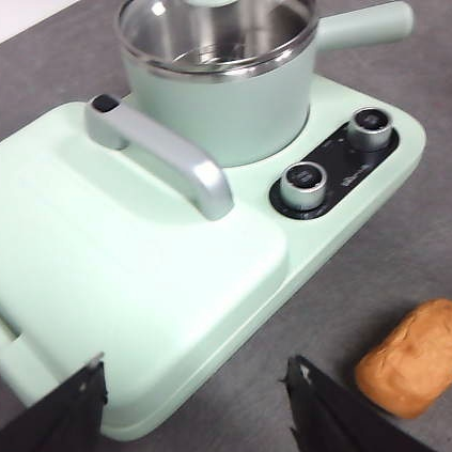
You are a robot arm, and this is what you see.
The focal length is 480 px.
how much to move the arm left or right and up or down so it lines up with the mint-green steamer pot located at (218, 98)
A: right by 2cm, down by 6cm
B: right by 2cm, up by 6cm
B: right by 2cm, up by 6cm
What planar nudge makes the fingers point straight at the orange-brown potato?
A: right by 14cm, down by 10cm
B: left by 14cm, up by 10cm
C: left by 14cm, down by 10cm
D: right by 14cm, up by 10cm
A: right by 14cm, down by 10cm
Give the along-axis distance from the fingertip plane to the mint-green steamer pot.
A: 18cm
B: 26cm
B: 26cm
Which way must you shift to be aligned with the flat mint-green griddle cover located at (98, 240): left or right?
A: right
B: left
B: left
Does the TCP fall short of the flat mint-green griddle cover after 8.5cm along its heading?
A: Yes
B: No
A: Yes
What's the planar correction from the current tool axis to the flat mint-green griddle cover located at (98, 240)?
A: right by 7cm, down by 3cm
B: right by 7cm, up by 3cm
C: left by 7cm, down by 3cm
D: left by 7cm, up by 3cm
C: left by 7cm, down by 3cm
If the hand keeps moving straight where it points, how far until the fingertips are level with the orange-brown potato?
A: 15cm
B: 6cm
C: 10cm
A: 15cm
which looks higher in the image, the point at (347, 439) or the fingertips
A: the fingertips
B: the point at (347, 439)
A: the fingertips
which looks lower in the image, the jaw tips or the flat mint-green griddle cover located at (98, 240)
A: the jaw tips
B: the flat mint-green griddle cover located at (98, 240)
A: the jaw tips
